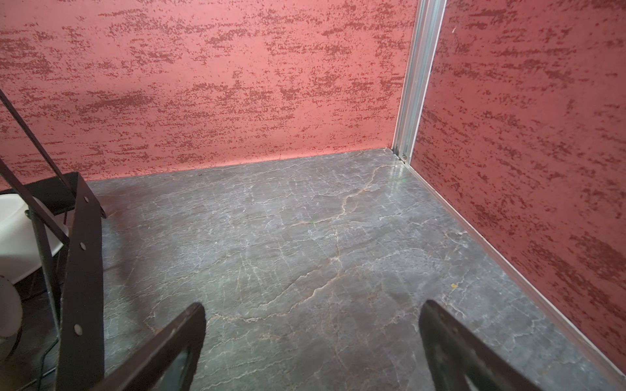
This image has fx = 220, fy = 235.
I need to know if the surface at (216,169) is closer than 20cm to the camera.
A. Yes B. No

B

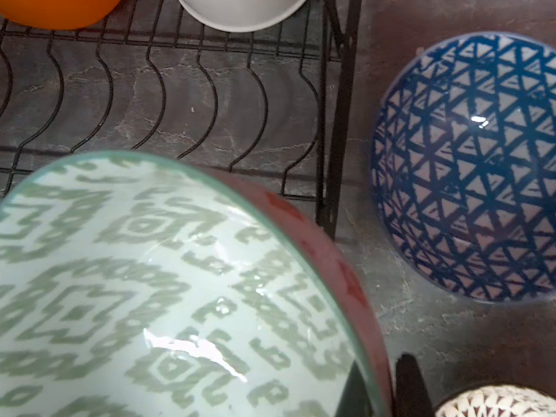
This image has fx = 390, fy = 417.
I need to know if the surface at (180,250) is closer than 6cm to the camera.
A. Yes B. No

B

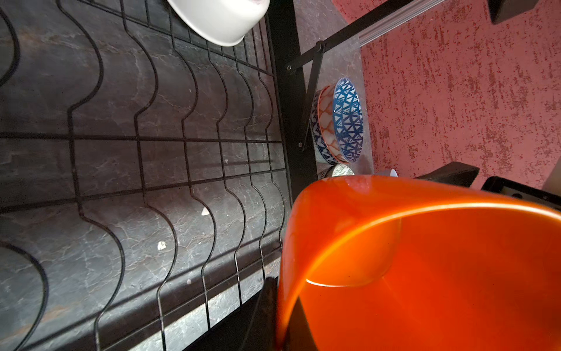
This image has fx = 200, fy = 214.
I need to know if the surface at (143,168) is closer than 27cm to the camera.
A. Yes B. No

A

